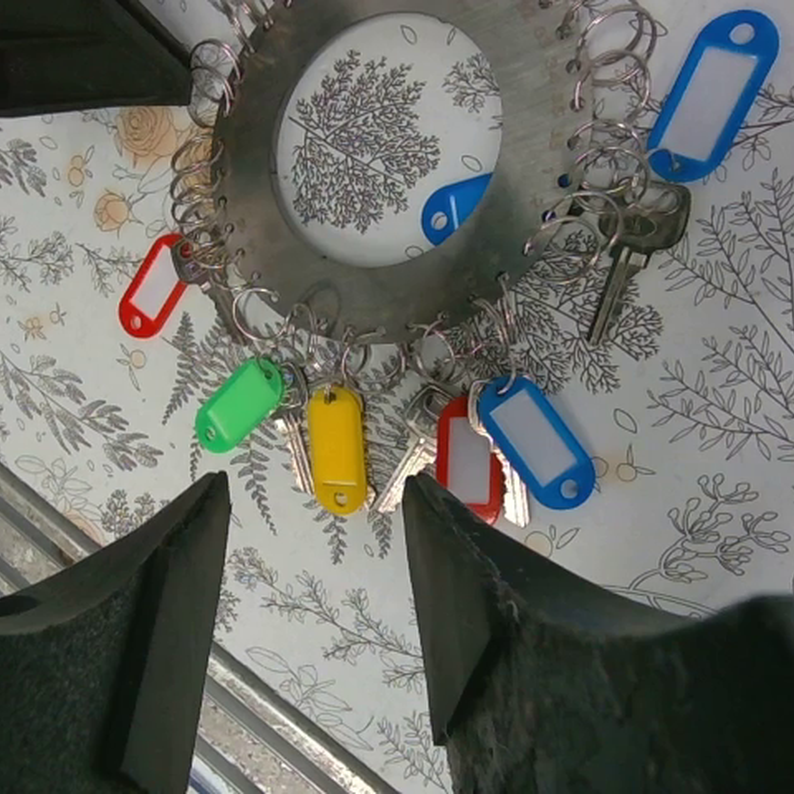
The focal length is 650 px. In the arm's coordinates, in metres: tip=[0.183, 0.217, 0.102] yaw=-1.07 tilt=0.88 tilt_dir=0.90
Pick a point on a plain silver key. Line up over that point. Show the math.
Plain silver key: at (425, 406)
Spot straight below the gripper: (429, 436)
Gap right in the image ≈ -0.002 m
Gap up in the image ≈ 0.011 m
Image right, in the arm's axes = (cos(yaw), sin(yaw)) = (cos(-1.07), sin(-1.07)) = (0.480, -0.877)
Image up, in the arm's axes = (-sin(yaw), cos(yaw)) = (0.877, 0.480)
Move = gap right × image right + gap up × image up = -0.002 × (0.480, -0.877) + 0.011 × (0.877, 0.480) = (0.009, 0.007) m
New position = tip + move = (0.183, 0.217) + (0.009, 0.007) = (0.192, 0.224) m
Length of the move = √(0.009² + 0.007²) = 0.011 m
Lined up before the move (within 0.02 m)? 0.011 < 0.02, so yes
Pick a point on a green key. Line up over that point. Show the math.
Green key: at (253, 389)
Spot straight below the gripper: (429, 436)
Gap right in the image ≈ -0.070 m
Gap up in the image ≈ 0.016 m
Image right, in the arm's axes = (cos(yaw), sin(yaw)) = (cos(-1.07), sin(-1.07)) = (0.480, -0.877)
Image up, in the arm's axes = (-sin(yaw), cos(yaw)) = (0.877, 0.480)
Move = gap right × image right + gap up × image up = -0.070 × (0.480, -0.877) + 0.016 × (0.877, 0.480) = (-0.020, 0.069) m
New position = tip + move = (0.183, 0.217) + (-0.020, 0.069) = (0.163, 0.286) m
Length of the move = √((-0.020)² + 0.069²) = 0.072 m
Lined up before the move (within 0.02 m)? 0.072 ≥ 0.02, so no
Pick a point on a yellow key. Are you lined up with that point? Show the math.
Yellow key: at (334, 414)
Spot straight below the gripper: (429, 436)
Gap right in the image ≈ -0.035 m
Gap up in the image ≈ 0.008 m
Image right, in the arm's axes = (cos(yaw), sin(yaw)) = (cos(-1.07), sin(-1.07)) = (0.480, -0.877)
Image up, in the arm's axes = (-sin(yaw), cos(yaw)) = (0.877, 0.480)
Move = gap right × image right + gap up × image up = -0.035 × (0.480, -0.877) + 0.008 × (0.877, 0.480) = (-0.010, 0.035) m
New position = tip + move = (0.183, 0.217) + (-0.010, 0.035) = (0.173, 0.252) m
Length of the move = √((-0.010)² + 0.035²) = 0.036 m
Lined up (within 0.02 m)? 0.036 ≥ 0.02, so no
